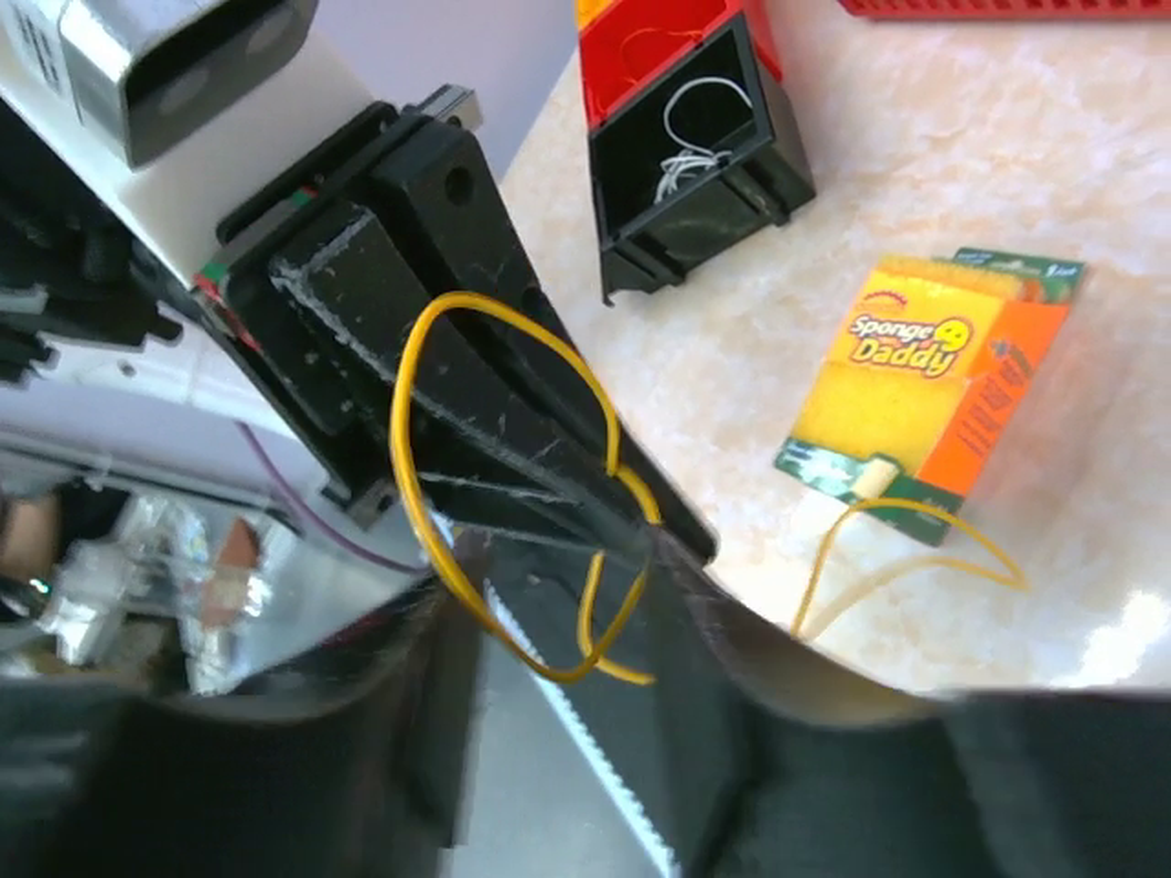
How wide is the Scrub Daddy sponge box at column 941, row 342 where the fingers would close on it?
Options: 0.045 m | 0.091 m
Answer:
0.091 m
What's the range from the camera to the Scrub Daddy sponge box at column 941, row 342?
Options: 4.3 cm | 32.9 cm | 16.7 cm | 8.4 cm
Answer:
32.9 cm
